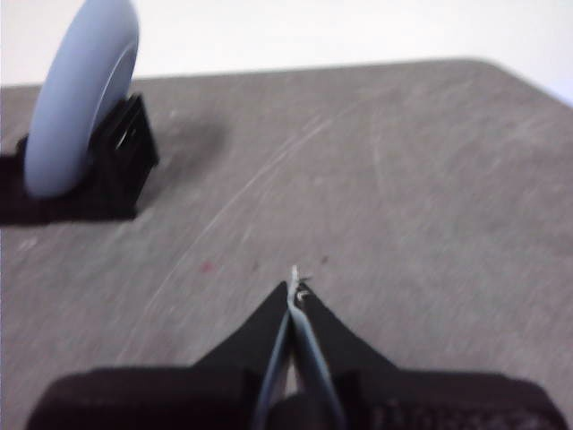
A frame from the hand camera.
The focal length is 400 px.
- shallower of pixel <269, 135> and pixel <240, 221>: Pixel <240, 221>
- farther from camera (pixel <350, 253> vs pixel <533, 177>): Pixel <533, 177>
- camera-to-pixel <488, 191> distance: 379 mm
